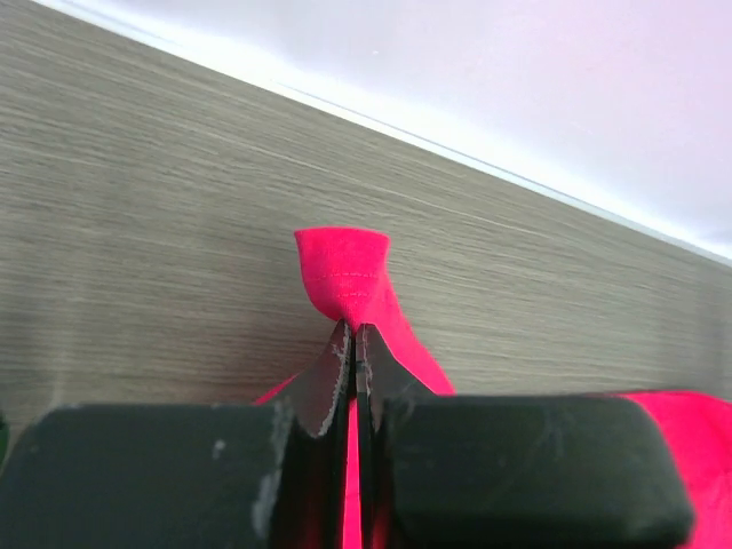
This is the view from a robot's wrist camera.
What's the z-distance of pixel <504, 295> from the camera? 36.3 cm.
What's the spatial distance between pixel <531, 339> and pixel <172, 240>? 28.3 cm.
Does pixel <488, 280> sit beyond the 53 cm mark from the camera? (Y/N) N.
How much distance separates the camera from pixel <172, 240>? 24.8 cm.
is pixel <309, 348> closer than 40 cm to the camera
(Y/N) Y.
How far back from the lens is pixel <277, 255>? 27.6 cm.
